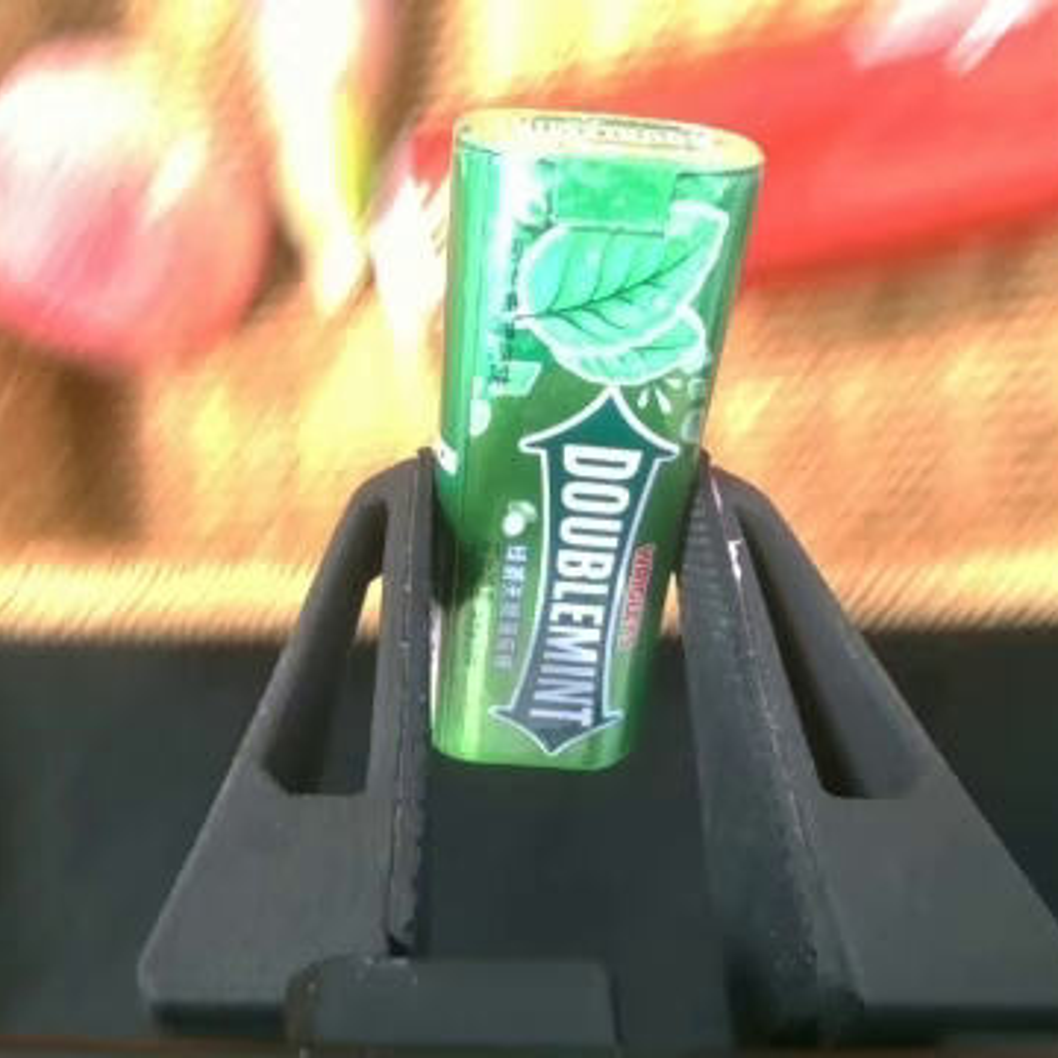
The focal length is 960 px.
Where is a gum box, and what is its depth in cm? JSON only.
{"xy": [577, 439], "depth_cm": 10.6}
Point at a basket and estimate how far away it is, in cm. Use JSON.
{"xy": [871, 439], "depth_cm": 24.7}
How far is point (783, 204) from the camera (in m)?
0.199
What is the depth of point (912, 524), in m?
0.246
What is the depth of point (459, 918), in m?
0.264
